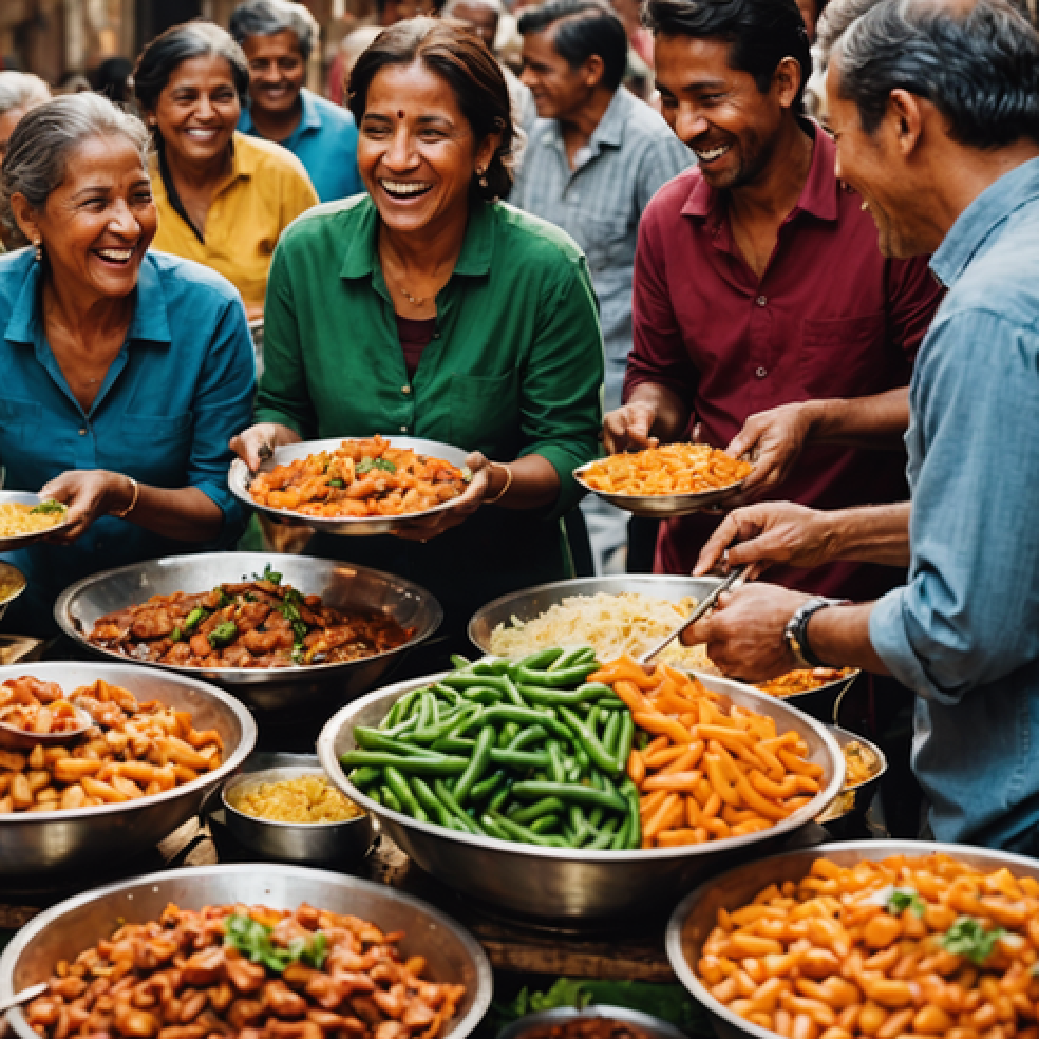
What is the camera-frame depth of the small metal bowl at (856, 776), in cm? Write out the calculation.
Edges: (837, 726), (824, 823)
Physical size across the line of sight ≈ 18.3 cm
Size in pixels = √((837 - 824)² + (823 - 726)²) = 98 px
Focal length ≈ 1460 px
Distance from the camera = focal length · physical size / size in pixels = 1460 · 18.3 / 98 = 272.6 cm
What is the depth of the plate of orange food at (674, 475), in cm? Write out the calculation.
Edges: (595, 493), (751, 463)
Physical size across the line of sight ≈ 35.2 cm
Size in pixels = √((751 - 595)² + (493 - 463)²) = 159 px
Distance from the camera = focal length · physical size / size in pixels = 1460 · 35.2 / 159 = 323.2 cm
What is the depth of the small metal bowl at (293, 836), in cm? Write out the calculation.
Edges: (210, 816), (370, 816)
Physical size across the line of sight ≈ 27.8 cm
Size in pixels = 370 - 210 = 160 px
Distance from the camera = focal length · physical size / size in pixels = 1460 · 27.8 / 160 = 253.7 cm
